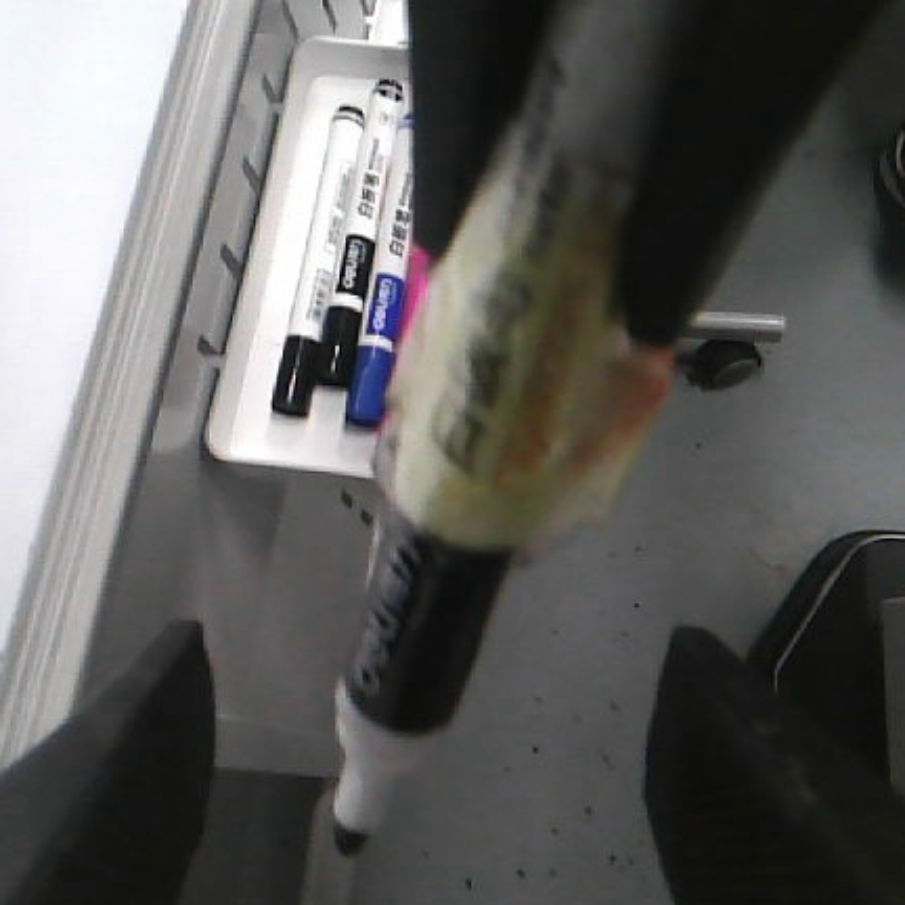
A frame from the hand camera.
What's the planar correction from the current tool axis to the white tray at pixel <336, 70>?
3.8 centimeters to the left and 4.9 centimeters up.
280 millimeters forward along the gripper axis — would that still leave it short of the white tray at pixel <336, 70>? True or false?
True.
